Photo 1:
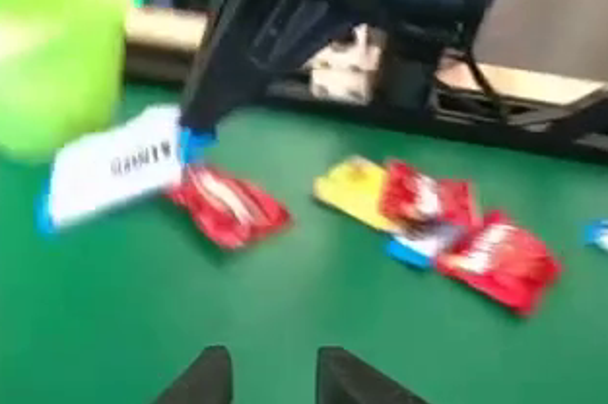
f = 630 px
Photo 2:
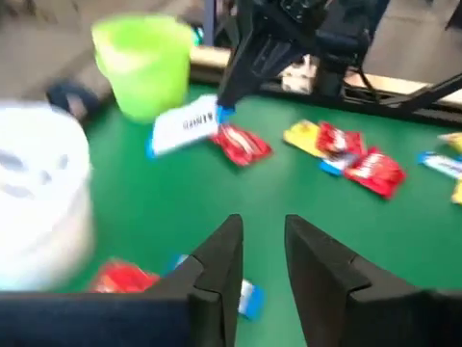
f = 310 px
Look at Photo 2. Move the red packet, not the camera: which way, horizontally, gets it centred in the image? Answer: left
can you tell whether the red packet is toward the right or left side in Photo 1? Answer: right
